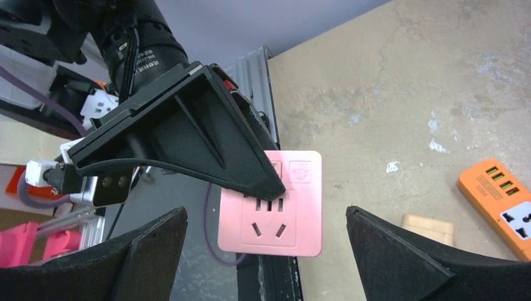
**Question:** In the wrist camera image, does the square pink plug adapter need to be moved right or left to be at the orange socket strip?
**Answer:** right

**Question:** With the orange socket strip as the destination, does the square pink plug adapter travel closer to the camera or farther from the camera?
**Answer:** farther

